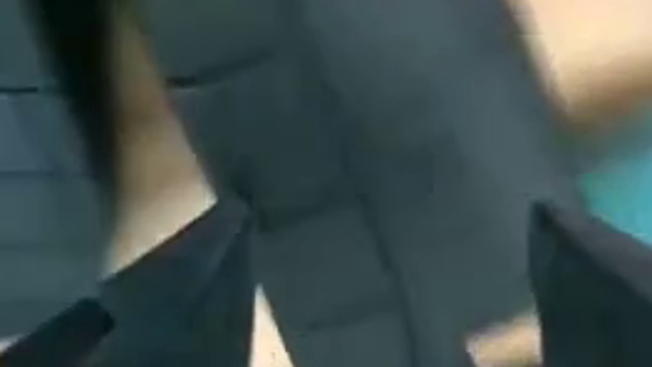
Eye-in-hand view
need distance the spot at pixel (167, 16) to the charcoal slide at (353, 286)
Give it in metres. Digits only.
0.057
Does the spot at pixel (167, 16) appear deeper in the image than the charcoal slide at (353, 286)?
Nope.
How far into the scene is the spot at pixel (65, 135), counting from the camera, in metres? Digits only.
0.162
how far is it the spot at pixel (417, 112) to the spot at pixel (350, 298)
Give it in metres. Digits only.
0.035
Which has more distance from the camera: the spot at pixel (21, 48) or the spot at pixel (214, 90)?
spot at pixel (21, 48)
